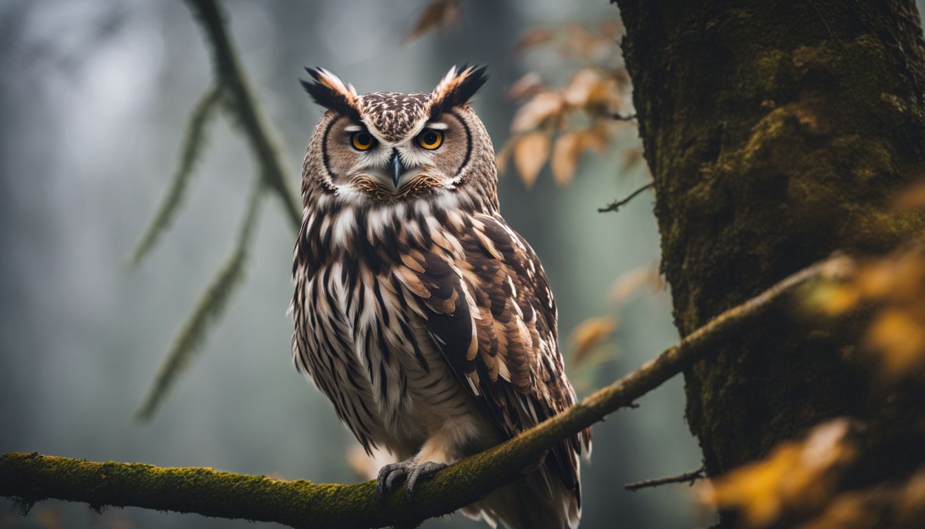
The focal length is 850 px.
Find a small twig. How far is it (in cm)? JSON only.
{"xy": [666, 480], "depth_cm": 73.2}
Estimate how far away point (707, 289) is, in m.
0.69
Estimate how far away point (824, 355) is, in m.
0.63
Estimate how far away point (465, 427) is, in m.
0.81
